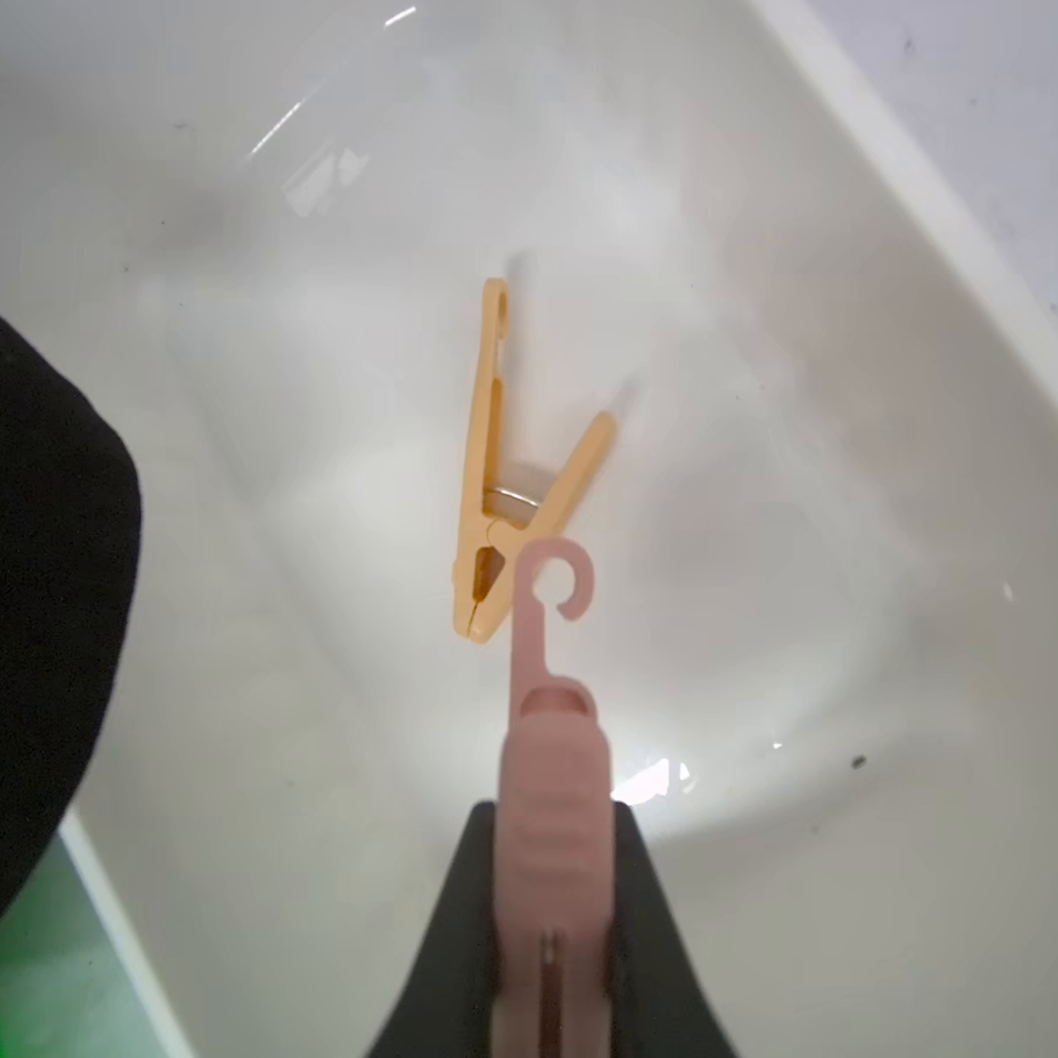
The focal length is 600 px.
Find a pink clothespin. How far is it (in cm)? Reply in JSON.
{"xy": [544, 1019], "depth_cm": 6.7}
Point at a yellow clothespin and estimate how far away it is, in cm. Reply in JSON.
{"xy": [490, 539], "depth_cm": 13.8}
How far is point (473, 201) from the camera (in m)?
0.149
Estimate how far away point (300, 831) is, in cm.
13.5
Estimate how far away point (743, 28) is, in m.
0.080
